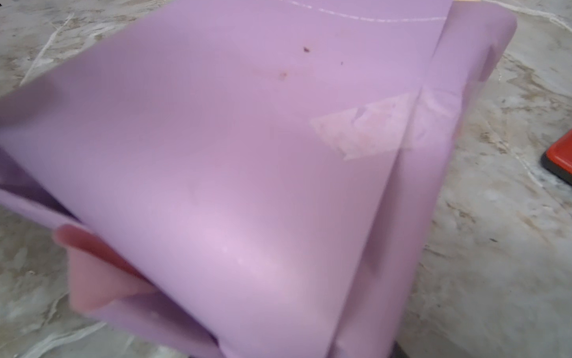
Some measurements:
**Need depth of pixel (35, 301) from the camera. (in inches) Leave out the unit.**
5.5

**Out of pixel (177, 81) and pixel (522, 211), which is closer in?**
pixel (177, 81)

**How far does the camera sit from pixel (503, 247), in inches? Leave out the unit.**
5.0

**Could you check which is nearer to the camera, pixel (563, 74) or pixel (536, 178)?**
pixel (536, 178)

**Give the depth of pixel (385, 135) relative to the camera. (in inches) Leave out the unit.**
2.8

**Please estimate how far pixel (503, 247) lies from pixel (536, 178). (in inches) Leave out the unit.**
2.1

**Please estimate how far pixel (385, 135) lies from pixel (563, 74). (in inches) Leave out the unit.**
9.7

